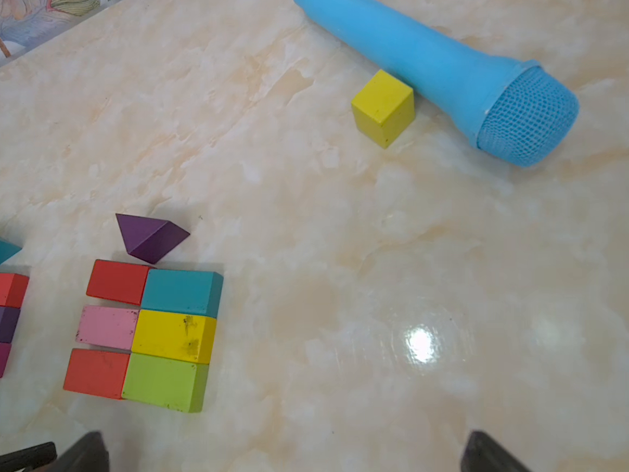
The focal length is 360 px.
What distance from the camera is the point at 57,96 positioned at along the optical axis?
41.8cm

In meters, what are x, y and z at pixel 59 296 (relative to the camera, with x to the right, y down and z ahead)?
(-0.238, 0.053, 0.317)

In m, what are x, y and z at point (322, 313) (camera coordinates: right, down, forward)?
(0.004, 0.049, 0.243)

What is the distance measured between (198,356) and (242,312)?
0.134ft

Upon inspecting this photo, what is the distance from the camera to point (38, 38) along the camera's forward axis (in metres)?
0.51

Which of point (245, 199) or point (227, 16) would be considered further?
point (227, 16)

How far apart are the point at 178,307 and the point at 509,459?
22.9 centimetres

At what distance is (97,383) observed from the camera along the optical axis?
0.26 metres

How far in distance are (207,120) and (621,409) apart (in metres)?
0.34

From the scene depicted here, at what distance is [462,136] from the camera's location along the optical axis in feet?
0.84

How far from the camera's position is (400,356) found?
0.727 feet

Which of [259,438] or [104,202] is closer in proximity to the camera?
[259,438]

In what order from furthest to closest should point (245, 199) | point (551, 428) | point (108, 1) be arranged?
1. point (108, 1)
2. point (245, 199)
3. point (551, 428)

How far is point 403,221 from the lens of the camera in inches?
9.77

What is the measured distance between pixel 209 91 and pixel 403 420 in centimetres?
30.2

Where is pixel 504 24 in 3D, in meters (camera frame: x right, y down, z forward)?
(0.131, -0.138, 0.274)

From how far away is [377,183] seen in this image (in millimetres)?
262

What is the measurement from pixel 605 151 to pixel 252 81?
0.853 feet

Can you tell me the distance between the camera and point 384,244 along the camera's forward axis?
24.6 cm

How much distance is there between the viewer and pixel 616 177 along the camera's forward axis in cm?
22.1

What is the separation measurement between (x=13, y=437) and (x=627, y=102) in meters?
0.50

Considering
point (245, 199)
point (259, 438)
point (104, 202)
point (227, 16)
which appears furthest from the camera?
point (227, 16)

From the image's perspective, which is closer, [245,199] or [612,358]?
[612,358]
